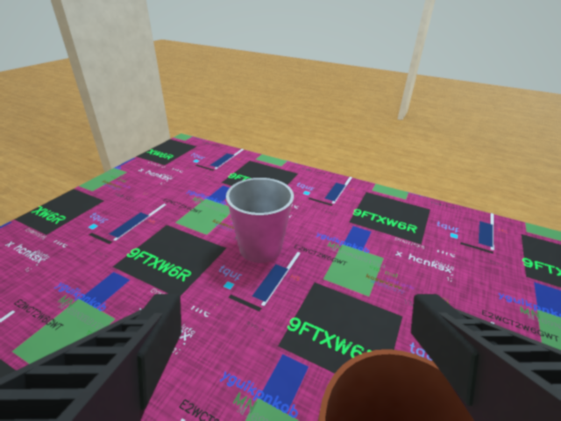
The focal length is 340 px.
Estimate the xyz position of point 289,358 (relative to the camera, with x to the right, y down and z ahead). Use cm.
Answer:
(0.8, 13.6, 31.3)

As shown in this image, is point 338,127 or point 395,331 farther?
point 338,127

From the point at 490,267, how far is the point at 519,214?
176.2 cm

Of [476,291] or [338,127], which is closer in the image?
[476,291]

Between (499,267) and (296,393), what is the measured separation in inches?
11.72

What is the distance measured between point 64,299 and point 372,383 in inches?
12.71

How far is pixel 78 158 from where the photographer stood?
2.23 metres

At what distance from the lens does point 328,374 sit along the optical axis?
0.992 ft

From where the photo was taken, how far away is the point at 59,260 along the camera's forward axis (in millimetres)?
407

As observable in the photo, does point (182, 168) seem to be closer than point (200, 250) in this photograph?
No

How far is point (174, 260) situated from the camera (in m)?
0.41

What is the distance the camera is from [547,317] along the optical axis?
1.175 ft

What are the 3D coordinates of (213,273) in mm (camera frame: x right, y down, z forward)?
(-78, 73, 397)

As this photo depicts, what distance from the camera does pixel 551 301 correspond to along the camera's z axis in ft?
1.24

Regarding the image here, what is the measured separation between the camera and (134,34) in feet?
5.56

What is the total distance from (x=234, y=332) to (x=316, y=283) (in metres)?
0.11

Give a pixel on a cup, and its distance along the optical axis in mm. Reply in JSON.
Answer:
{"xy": [259, 227], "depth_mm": 370}

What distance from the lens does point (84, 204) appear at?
50.1 cm
